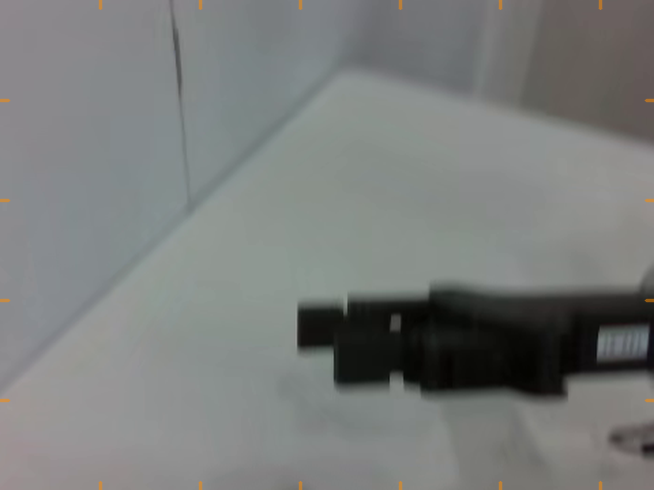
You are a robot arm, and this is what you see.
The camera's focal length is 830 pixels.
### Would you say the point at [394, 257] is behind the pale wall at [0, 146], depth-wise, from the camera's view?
yep

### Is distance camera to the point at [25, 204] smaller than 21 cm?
nope

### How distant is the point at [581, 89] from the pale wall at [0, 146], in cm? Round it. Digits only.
103

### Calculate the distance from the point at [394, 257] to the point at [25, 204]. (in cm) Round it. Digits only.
27

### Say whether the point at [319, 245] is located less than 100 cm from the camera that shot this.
yep

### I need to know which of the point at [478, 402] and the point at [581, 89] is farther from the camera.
point at [581, 89]

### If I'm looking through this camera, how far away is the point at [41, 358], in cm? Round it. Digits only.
52

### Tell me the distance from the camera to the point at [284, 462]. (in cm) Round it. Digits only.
47

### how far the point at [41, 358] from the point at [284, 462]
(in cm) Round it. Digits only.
17

